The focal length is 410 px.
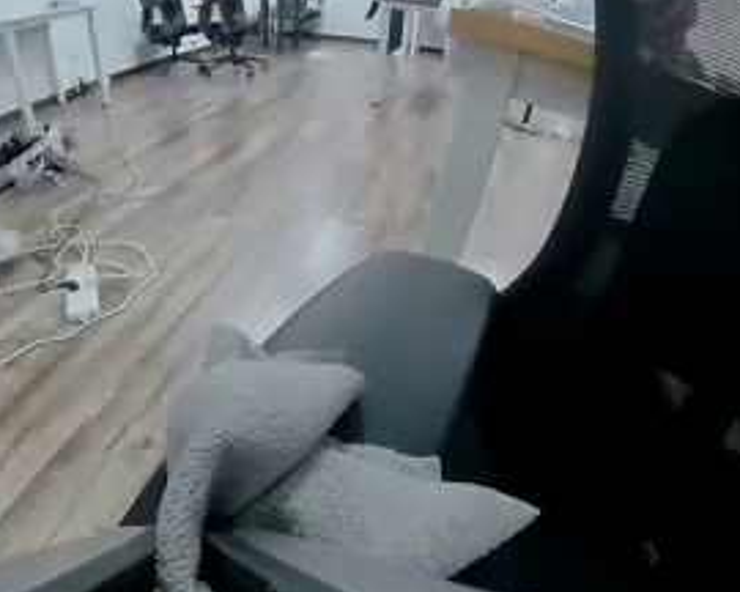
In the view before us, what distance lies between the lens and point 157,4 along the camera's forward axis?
2.78 m

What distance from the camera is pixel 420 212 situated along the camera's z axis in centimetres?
169.6

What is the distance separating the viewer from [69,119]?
2107 millimetres

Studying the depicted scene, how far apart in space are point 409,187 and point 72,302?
1.44 m

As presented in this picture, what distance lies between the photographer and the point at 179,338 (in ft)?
3.05

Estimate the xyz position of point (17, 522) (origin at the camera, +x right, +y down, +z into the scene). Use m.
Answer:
(-0.589, 0.418, 0.484)

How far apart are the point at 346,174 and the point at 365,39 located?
4.22 metres

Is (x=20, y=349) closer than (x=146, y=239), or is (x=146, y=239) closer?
(x=20, y=349)

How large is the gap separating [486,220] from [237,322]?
114.4 centimetres

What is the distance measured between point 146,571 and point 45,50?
3.51 m

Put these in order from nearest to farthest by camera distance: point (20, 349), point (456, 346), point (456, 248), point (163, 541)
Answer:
point (163, 541) < point (456, 346) < point (456, 248) < point (20, 349)

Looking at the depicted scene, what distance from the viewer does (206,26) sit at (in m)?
2.92

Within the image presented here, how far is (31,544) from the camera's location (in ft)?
1.54

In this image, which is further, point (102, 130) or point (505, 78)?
point (102, 130)

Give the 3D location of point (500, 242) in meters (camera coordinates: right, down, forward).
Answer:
(0.486, -0.196, 1.632)

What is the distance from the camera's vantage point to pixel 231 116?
2334mm

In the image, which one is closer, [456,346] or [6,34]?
[456,346]

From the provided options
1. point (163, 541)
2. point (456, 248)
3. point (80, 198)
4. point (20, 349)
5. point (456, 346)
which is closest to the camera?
point (163, 541)

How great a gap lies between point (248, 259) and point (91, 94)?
2.65 metres

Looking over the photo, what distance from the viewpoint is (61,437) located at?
639 millimetres

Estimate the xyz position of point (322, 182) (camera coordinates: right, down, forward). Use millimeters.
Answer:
(-185, -483, 1758)

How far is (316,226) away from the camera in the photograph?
146.9cm

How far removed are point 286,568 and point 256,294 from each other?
3.571 feet
